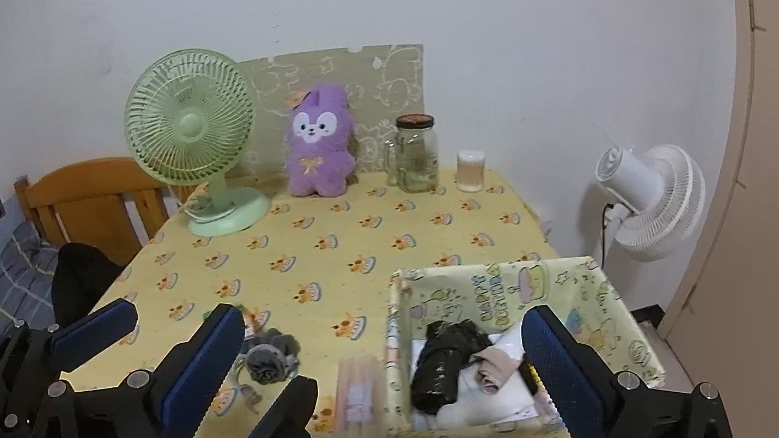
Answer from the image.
Q: To drag the purple plush away from the white fan at (658, 184), should I pull it leftward in the picture?
A: yes
Q: Suppose a toy car drives from the green desk fan at (189, 113) straight to the photo's left side. Does it have to cross the middle of the photo?
A: no
Q: When passing the green desk fan at (189, 113) over to the purple plush, does the object travel rightward in the photo?
A: yes
Q: If I pad the canvas so the white fan at (658, 184) ends up centred, which side needs the extra padding, right or left?
A: right
